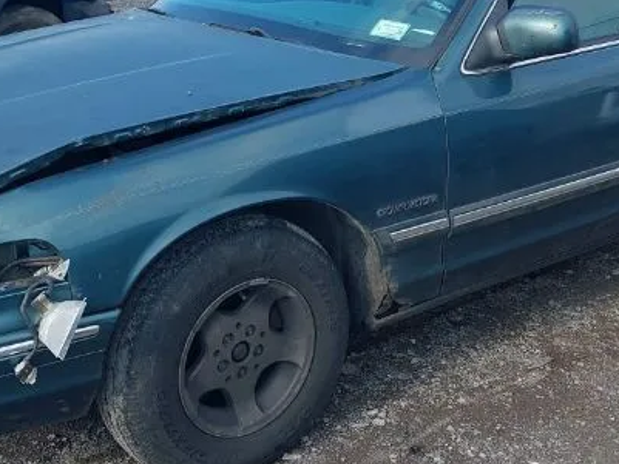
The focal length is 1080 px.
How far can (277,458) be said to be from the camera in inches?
127

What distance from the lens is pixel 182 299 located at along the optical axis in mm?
2830

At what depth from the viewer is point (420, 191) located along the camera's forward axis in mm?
3270

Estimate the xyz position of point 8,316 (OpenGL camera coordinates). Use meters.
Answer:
(-0.71, -0.20, -2.60)

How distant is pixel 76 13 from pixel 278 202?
4.89 metres

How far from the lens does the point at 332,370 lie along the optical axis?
10.7 feet

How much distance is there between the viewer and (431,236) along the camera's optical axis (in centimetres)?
334

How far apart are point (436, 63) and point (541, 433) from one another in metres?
1.18

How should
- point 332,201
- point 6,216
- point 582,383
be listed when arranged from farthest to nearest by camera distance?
point 582,383, point 332,201, point 6,216

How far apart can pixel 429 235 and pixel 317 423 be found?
672 millimetres

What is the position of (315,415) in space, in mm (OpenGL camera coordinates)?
(20, -544, -3275)

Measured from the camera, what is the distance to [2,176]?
262cm

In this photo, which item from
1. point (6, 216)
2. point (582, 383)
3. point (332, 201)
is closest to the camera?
point (6, 216)

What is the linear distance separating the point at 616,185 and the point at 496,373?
812 mm

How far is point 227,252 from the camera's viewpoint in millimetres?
2892

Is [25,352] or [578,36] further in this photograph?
[578,36]

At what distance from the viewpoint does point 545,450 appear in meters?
3.26

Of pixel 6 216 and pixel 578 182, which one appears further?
pixel 578 182

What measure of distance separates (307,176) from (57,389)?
0.87 metres

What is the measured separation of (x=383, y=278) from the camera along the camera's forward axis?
10.8 ft

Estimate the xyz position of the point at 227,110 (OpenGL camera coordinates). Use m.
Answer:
(-0.23, 0.34, -2.99)

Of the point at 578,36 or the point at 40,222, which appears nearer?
the point at 40,222

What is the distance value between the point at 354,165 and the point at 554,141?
84cm
